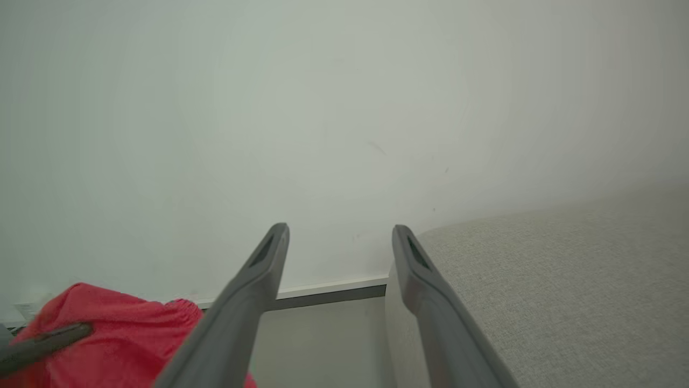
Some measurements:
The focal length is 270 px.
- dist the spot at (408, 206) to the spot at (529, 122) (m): 0.324
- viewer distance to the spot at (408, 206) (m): 0.657
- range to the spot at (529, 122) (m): 0.575
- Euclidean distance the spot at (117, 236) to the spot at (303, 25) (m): 0.682
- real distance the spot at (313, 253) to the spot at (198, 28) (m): 0.543
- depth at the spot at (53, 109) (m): 0.537
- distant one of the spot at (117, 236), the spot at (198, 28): spot at (117, 236)
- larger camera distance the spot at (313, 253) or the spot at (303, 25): spot at (313, 253)
